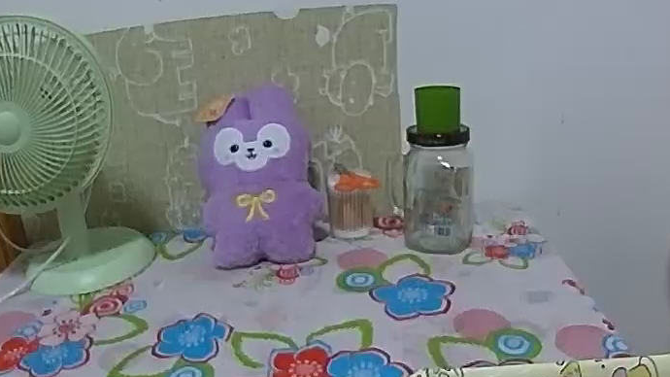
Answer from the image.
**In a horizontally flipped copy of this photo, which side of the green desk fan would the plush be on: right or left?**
Left

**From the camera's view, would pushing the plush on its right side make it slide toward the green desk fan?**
Yes

